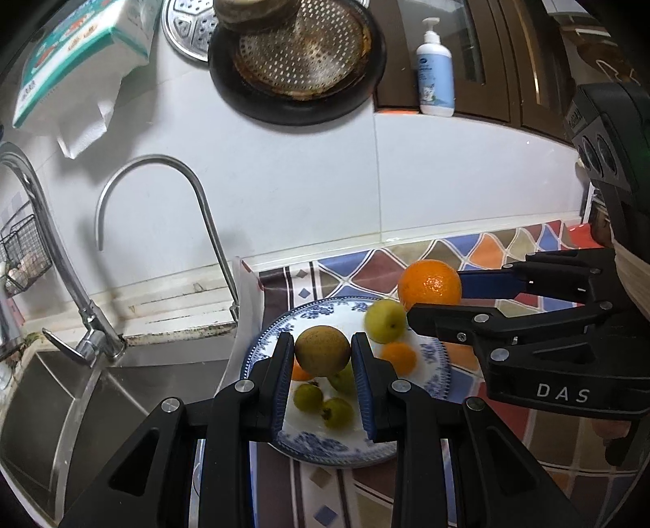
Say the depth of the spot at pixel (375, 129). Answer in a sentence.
The camera is separated from the spot at pixel (375, 129) by 30.0 cm.

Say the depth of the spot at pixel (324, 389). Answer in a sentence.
The camera is separated from the spot at pixel (324, 389) by 23.2 cm.

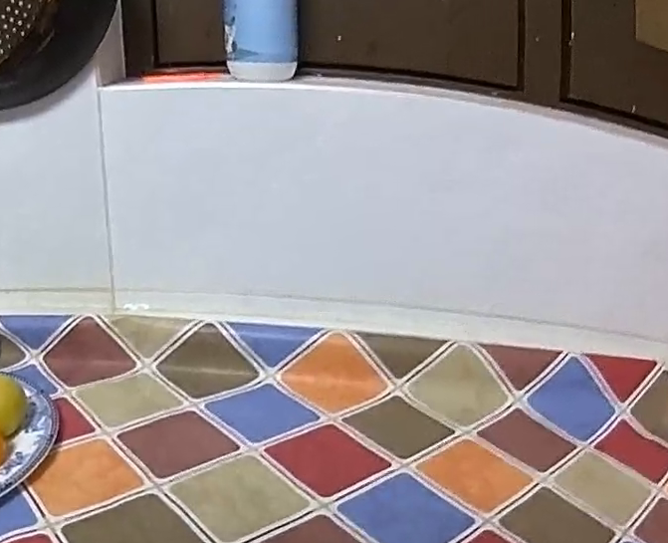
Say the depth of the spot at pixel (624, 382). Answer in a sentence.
The camera is separated from the spot at pixel (624, 382) by 53.1 cm.

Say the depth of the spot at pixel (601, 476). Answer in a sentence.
The camera is separated from the spot at pixel (601, 476) by 43.5 cm.

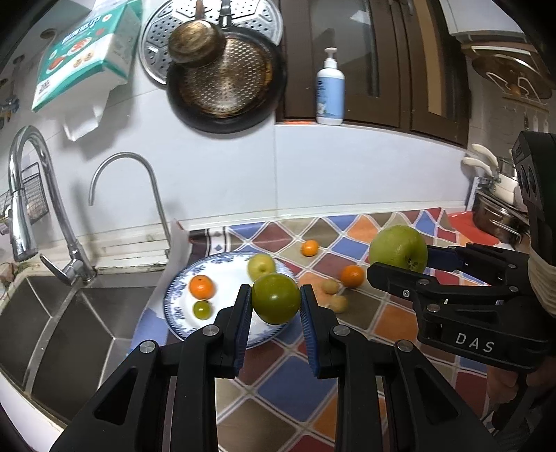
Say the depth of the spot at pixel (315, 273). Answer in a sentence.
The camera is separated from the spot at pixel (315, 273) by 37.3 cm.

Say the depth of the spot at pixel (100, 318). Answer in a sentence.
The camera is separated from the spot at pixel (100, 318) by 28.9 cm.

